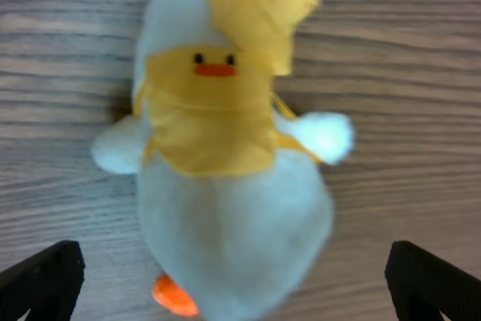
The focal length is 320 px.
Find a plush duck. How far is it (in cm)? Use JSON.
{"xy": [223, 154], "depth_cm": 9.7}
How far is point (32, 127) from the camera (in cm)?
14.2
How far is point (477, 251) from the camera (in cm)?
22.8
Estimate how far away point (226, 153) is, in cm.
9.7
